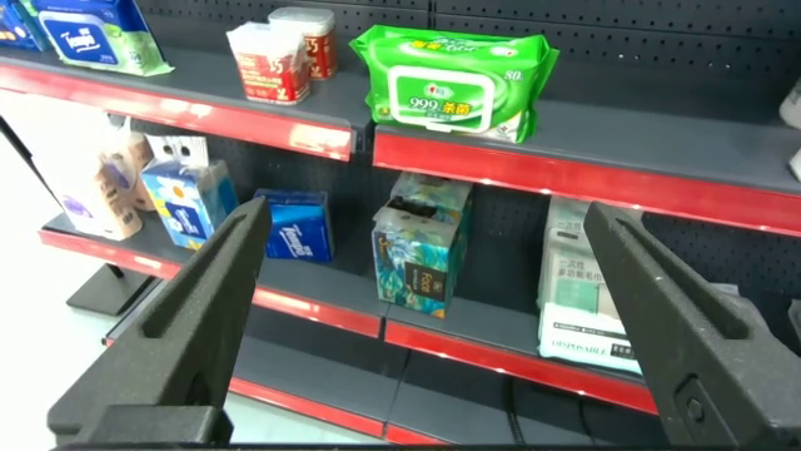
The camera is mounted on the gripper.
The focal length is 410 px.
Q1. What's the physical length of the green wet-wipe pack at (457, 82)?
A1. 182 mm

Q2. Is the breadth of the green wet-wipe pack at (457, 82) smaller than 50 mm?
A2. no

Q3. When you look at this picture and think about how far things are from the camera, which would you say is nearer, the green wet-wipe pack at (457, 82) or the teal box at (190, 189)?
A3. the green wet-wipe pack

